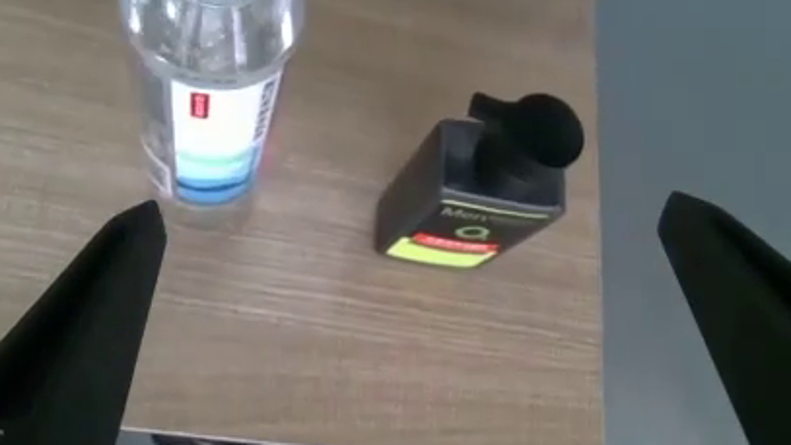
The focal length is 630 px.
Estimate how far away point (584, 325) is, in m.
0.39
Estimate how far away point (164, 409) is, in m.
0.32
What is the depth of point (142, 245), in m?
0.11
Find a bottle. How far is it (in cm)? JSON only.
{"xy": [471, 197], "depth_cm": 27.9}
